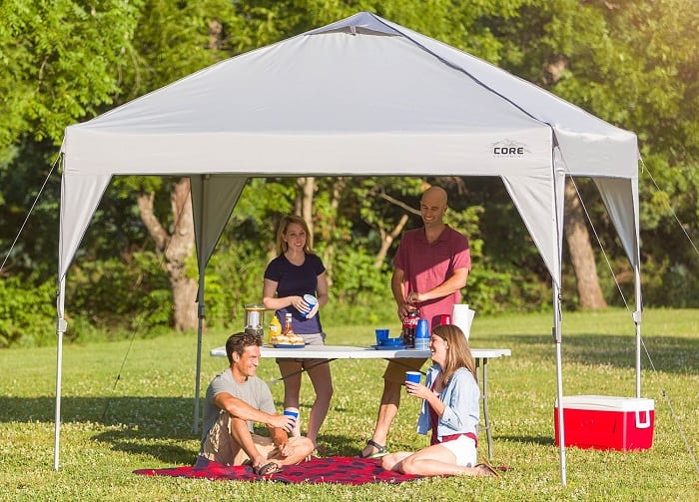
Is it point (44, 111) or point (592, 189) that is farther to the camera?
point (592, 189)

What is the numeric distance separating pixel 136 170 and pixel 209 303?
107 ft

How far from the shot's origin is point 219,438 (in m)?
15.8

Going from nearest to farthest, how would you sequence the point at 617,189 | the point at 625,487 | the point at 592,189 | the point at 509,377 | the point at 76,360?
1. the point at 625,487
2. the point at 617,189
3. the point at 509,377
4. the point at 76,360
5. the point at 592,189

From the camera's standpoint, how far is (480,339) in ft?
131

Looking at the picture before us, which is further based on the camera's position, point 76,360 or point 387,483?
point 76,360

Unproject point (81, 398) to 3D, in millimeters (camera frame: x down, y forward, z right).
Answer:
(1605, 25603, -2912)

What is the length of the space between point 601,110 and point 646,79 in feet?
5.07

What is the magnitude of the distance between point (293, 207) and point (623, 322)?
8492 millimetres

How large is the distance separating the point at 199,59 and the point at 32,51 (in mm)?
3824

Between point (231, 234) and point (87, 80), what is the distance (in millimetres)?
13323

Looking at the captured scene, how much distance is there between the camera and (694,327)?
143 feet

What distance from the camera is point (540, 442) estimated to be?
18.9m

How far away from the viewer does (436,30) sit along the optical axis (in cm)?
4430

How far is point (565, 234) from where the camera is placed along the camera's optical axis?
186ft

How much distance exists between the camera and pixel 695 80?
53.9m

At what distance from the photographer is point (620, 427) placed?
17458 mm

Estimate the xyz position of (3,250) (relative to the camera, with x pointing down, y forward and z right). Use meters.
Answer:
(-0.02, 50.37, -7.39)

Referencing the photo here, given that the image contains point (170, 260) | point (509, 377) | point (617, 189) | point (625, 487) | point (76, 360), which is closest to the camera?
point (625, 487)

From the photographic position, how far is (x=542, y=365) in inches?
1235

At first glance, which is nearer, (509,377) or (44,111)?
(509,377)

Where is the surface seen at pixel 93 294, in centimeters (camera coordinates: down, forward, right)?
(92, 4931, -536)

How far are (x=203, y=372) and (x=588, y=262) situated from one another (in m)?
26.3
